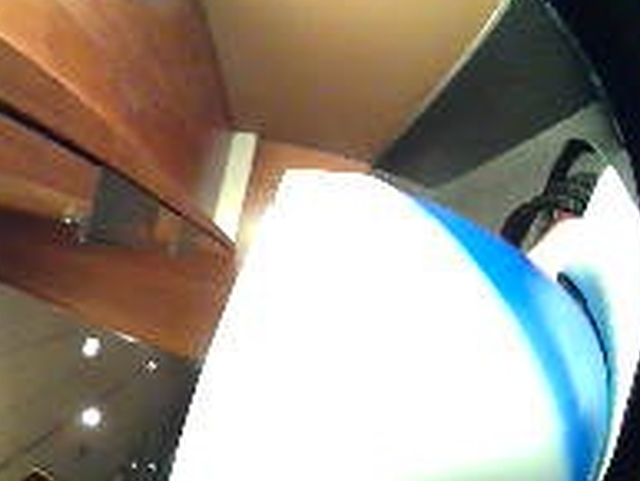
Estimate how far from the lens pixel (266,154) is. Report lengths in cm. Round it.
71 centimetres
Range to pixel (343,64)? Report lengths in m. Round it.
0.42 metres
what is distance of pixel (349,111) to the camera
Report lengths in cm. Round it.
54 centimetres
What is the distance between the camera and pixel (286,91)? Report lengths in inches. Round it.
20 inches
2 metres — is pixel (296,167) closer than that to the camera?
yes
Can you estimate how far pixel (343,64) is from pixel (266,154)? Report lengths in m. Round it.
0.36 metres
